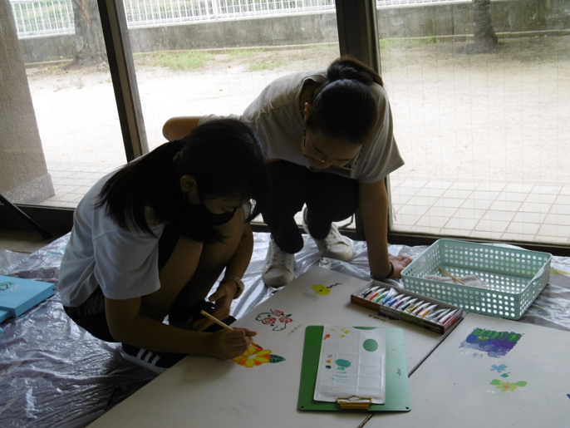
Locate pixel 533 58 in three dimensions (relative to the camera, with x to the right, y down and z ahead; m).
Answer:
(0.85, -0.53, 1.78)

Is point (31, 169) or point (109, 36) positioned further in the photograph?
point (31, 169)

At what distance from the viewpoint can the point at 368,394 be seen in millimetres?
1040

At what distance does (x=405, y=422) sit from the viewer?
38.2 inches

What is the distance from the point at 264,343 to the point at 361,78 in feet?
2.39

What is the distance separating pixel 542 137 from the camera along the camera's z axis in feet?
6.11

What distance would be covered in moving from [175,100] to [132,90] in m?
0.21

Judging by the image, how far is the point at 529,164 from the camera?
190 centimetres

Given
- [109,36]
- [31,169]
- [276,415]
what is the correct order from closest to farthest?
[276,415]
[109,36]
[31,169]

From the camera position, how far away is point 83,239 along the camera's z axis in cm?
125

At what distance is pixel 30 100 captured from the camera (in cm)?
270

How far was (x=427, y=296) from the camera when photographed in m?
1.50

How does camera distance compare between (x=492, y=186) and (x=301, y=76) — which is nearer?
(x=301, y=76)

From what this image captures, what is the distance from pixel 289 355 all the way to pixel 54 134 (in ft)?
6.75

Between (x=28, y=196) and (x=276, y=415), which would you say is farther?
(x=28, y=196)

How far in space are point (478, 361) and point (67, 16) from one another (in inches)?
89.9

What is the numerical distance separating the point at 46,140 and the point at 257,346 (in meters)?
2.04

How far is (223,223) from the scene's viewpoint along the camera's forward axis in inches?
47.7

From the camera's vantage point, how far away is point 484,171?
197 centimetres

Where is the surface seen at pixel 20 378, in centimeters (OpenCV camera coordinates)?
(-75, 47, 148)

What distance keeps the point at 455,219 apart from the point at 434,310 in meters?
0.82

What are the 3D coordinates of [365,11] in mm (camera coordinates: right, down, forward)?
(288, -729, 1869)

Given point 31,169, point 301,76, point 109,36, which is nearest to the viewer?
point 301,76
